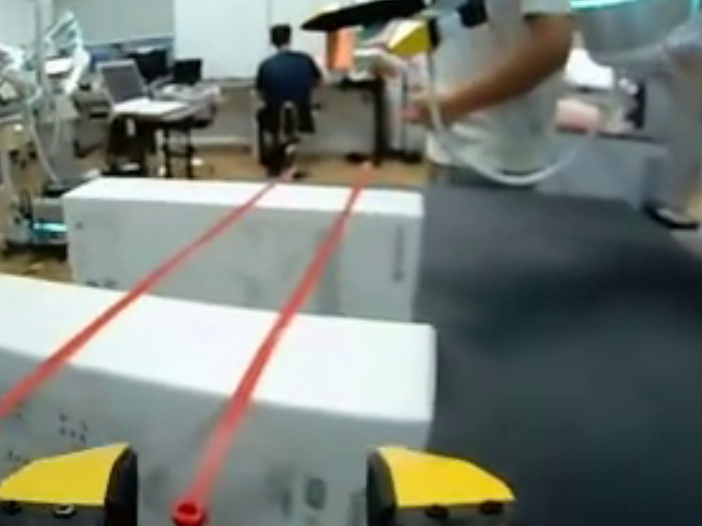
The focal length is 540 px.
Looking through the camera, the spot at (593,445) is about 296 millimeters away.
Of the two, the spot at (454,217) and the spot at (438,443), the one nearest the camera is the spot at (438,443).
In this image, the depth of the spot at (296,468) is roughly 168 millimeters.
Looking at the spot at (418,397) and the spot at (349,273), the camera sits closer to the spot at (418,397).
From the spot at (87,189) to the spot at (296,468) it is 334 millimeters.
